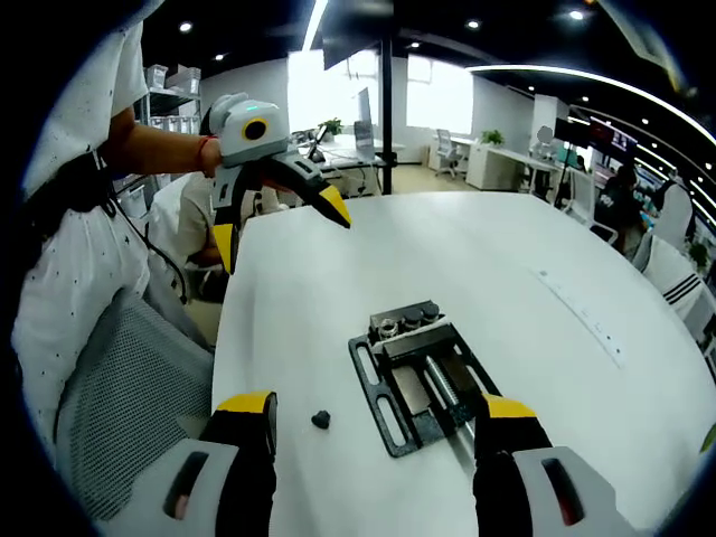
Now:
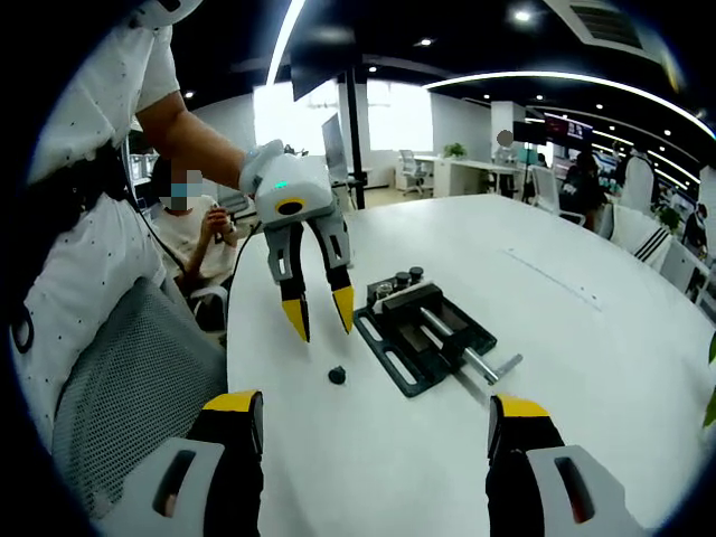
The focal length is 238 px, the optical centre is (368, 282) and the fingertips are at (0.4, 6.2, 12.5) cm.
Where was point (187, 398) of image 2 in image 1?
[176, 414]
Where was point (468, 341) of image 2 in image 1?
[469, 418]
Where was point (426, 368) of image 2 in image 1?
[418, 433]
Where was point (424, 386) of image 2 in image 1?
[412, 448]
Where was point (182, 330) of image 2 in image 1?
[167, 343]
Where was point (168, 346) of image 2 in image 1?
[153, 361]
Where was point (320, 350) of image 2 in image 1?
[307, 388]
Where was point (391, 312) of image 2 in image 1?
[391, 359]
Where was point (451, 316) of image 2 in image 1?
[460, 368]
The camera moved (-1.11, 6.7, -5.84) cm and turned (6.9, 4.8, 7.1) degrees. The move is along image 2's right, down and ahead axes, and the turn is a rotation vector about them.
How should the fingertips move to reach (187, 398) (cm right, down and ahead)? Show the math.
In image 1: (176, 414)
Lens distortion: too large to triangulate
Depth by eye: about 18.7 cm
Right of the camera: about -20.6 cm
Down from the camera: about 13.2 cm
Offset = (right, down, depth) - fingertips = (-20.6, 13.2, 18.7) - (0.4, 6.2, 12.5) = (-21.0, 7.0, 6.2) cm
Between the fingers? no
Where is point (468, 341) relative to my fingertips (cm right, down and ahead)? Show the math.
In image 1: (469, 418)
Lens distortion: too large to triangulate
Depth by eye: about 22.6 cm
Right of the camera: about 10.3 cm
Down from the camera: about 6.1 cm
Offset = (right, down, depth) - fingertips = (10.3, 6.1, 22.6) - (0.4, 6.2, 12.5) = (9.9, -0.1, 10.1) cm
Between the fingers? no
